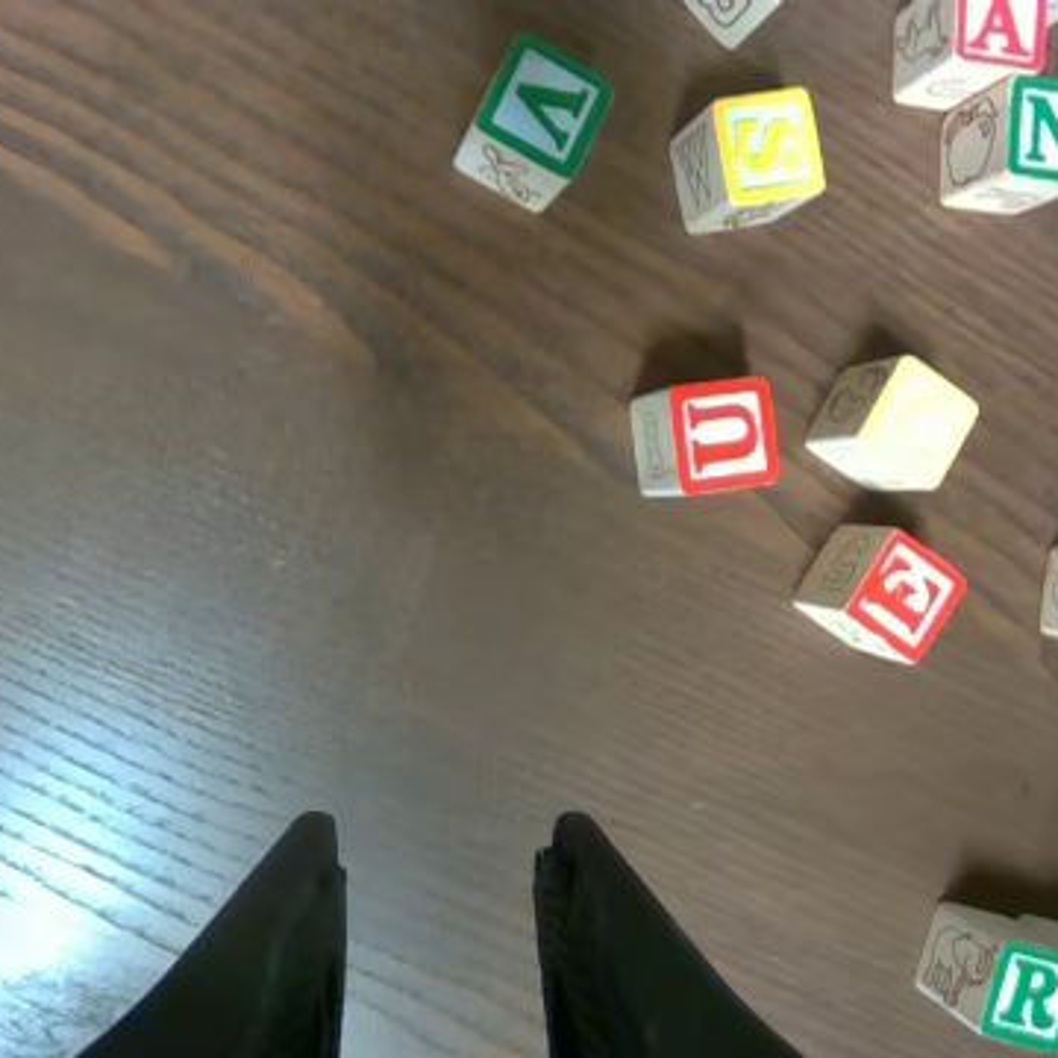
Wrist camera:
Estimate the green-lettered cube @ column 533, row 130's real width, not how big it looks in the image. No need to be exact.
=> About 0.03 metres.
For a two-finger grasp, how wide is the yellow-faced cube @ column 900, row 415? No need to be exact.
=> About 0.04 metres.
The yellow block @ column 768, row 121 — how wide is it in reality? No need to be exact.
=> About 0.03 metres.
What is the distance between the camera and the green-lettered cube @ column 533, row 130? No need to be exact.
=> About 0.25 metres.
